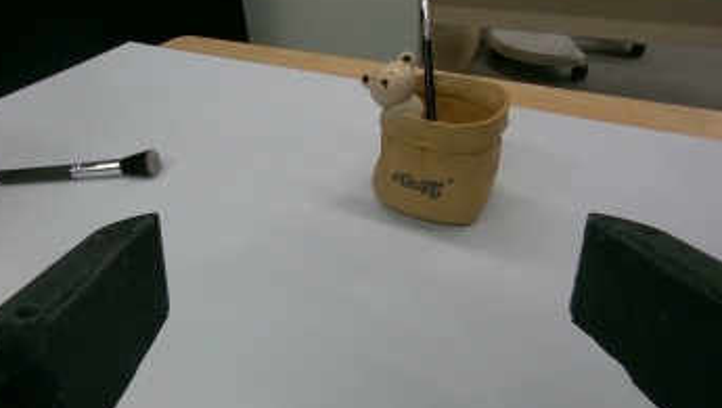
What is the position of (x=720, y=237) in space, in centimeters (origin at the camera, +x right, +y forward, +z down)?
(21.2, 28.4, 2.0)

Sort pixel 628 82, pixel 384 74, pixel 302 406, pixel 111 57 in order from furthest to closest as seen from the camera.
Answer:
pixel 628 82 > pixel 111 57 > pixel 384 74 > pixel 302 406

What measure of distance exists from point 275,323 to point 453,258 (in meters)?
0.113

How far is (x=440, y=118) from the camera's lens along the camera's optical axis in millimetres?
325

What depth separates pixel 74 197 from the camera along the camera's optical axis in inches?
13.85

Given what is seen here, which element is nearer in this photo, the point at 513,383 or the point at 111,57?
the point at 513,383

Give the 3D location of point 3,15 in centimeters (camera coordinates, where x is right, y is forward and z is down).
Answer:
(-90.7, 107.9, -47.8)

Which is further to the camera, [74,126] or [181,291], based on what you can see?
[74,126]

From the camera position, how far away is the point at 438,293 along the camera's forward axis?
0.854 ft

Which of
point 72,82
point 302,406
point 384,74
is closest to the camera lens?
point 302,406

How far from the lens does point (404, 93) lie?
0.863ft

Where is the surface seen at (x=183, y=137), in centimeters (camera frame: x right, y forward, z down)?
(-17.0, 42.1, -6.4)

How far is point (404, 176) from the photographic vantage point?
289mm

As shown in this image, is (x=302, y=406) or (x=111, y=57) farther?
(x=111, y=57)

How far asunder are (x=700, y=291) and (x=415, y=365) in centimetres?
17.0

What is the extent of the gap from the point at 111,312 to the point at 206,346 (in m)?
0.185

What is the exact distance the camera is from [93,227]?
0.322 m

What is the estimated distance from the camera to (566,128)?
0.390 m

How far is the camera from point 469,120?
1.037 ft

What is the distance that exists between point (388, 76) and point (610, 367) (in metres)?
0.184

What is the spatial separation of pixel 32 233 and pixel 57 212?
0.081 feet

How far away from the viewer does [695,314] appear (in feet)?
0.237

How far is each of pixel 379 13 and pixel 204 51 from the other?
1.027 metres
